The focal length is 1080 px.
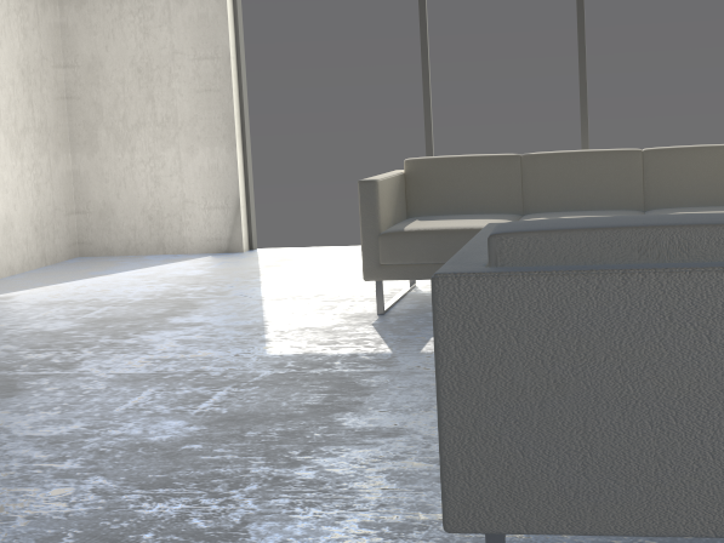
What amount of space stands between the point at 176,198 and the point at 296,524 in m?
5.28

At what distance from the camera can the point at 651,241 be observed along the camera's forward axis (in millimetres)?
1716

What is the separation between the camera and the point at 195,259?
23.2 ft

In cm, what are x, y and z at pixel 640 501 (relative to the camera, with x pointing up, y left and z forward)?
(-37, -45, 172)

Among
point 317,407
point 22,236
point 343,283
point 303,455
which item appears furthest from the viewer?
point 22,236

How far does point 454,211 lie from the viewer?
16.9 feet

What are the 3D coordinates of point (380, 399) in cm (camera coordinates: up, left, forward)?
(-39, -6, 330)

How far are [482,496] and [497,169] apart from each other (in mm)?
3430

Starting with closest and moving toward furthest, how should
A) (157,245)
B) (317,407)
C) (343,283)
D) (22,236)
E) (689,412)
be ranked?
(689,412)
(317,407)
(343,283)
(22,236)
(157,245)

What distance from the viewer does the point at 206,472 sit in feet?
8.92

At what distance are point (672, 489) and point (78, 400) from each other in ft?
7.55

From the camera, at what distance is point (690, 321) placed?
5.43 feet

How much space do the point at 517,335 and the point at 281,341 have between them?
262 centimetres

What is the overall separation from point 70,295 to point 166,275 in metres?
0.69

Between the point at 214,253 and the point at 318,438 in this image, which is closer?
the point at 318,438

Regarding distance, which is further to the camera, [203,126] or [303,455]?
[203,126]

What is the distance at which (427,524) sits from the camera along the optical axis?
7.45ft

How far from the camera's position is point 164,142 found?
24.1 feet

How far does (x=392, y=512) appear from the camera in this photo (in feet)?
7.73

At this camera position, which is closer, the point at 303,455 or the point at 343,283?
the point at 303,455

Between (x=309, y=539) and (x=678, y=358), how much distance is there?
3.03 feet

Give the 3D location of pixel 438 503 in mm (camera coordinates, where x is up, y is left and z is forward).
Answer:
(-510, -169, 2385)

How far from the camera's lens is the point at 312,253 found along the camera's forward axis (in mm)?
7039
